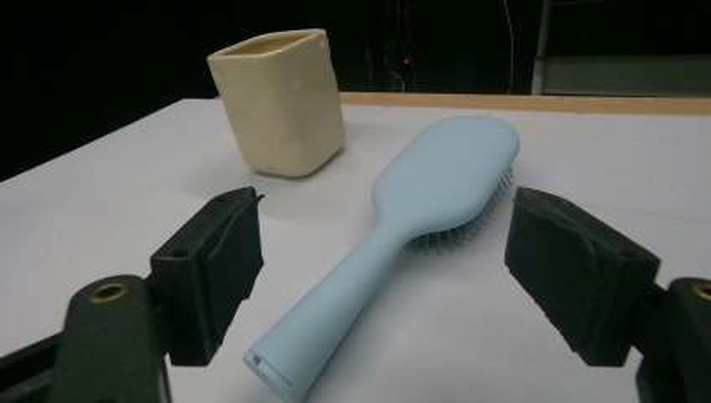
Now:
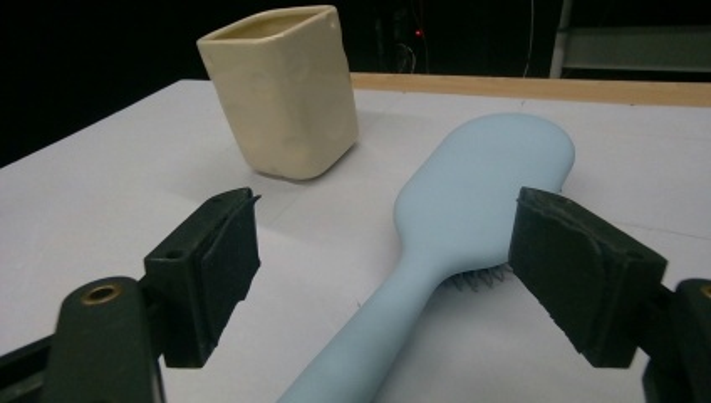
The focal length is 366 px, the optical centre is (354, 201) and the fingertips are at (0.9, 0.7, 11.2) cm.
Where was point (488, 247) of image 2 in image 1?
[448, 215]
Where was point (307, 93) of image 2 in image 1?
[301, 100]
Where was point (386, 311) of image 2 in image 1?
[360, 264]
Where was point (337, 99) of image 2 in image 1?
[327, 108]
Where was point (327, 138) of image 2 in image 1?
[318, 140]
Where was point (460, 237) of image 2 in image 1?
[424, 206]
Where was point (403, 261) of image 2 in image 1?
[376, 228]
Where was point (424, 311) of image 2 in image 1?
[394, 266]
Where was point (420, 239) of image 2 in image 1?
[391, 209]
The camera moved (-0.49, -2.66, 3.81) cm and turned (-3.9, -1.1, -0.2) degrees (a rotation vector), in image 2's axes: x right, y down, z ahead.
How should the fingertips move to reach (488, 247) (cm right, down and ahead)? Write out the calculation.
Match in image 1: (448, 215)
Lens distortion: small
Without the rotation = (448, 215) rotated by (3.9, 1.1, 0.2) degrees = (455, 190)
Shift in y = 190 - 247 = -57 px
Pixels from centre = 190 - 201 = -11 px
Depth = (focal length * move down - pixels from centre * move ahead) / shift = (366 * (-2.66) - (-11) * 3.81) / (-57) = (-973.56 - (-41.91)) / (-57) = -931.65 / (-57) = 16.3 cm
Right of the camera = (x - centre x) * depth / focal length = (488 - 354) * 16.3 / 366 = 6.0 cm
Down from the camera = (y - centre y) * depth / focal length = (247 - 201) * 16.3 / 366 = 2.0 cm
From the fingertips = (right, down, depth) - fingertips = (6.0, 2.0, 16.3) - (0.9, 0.7, 11.2) = (5.1, 1.3, 5.1) cm
Between the fingers? no
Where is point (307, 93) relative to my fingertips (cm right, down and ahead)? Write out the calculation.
Match in image 1: (301, 100)
Lens distortion: small
Without the rotation = (301, 100) rotated by (3.9, 1.1, 0.2) degrees = (307, 73)
Shift in y = 73 - 93 = -20 px
Pixels from centre = 73 - 201 = -128 px
Depth = (focal length * move down - pixels from centre * move ahead) / shift = (366 * (-2.66) - (-128) * 3.81) / (-20) = (-973.56 - (-487.68)) / (-20) = -485.88 / (-20) = 24.3 cm
Right of the camera = (x - centre x) * depth / focal length = (307 - 354) * 24.3 / 366 = -3.1 cm
Down from the camera = (y - centre y) * depth / focal length = (93 - 201) * 24.3 / 366 = -7.2 cm
From the fingertips = (right, down, depth) - fingertips = (-3.1, -7.2, 24.3) - (0.9, 0.7, 11.2) = (-4.0, -7.9, 13.1) cm
Between the fingers? no
